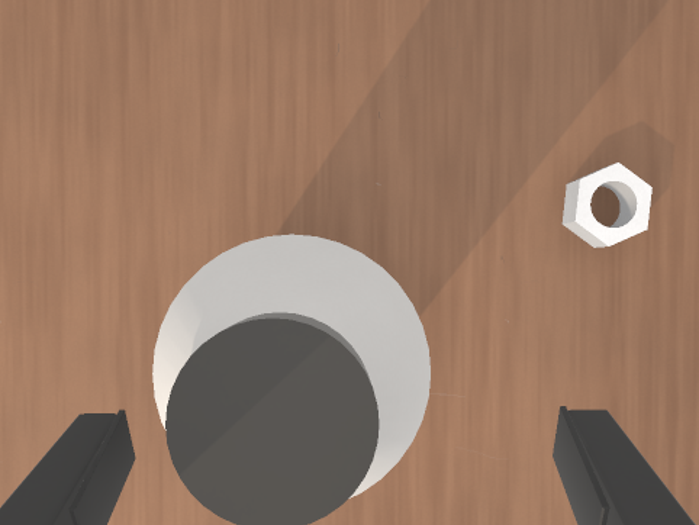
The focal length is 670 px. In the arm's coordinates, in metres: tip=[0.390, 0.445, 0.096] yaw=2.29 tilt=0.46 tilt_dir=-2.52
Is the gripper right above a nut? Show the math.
Nut: pixel (628, 202)
Going straight down, the gripper lands at: (341, 430)
Gap right in the picture ≈ 0.105 m
Gap up in the picture ≈ 0.049 m
Picture right, in the arm's axes = (cos(yaw), sin(yaw)) = (cos(2.29), sin(2.29)) = (-0.659, 0.752)
Picture up, in the arm's axes = (-sin(yaw), cos(yaw)) = (-0.752, -0.659)
Move = gap right × picture right + gap up × picture up = 0.105 × (-0.659, 0.752) + 0.049 × (-0.752, -0.659) = (-0.106, 0.047) m
Goal = tip + move = (0.390, 0.445) + (-0.106, 0.047) = (0.284, 0.492) m
Length of the move = √((-0.106)² + 0.047²) = 0.116 m
Lined up (within 0.02 m)? 0.116 ≥ 0.02, so no
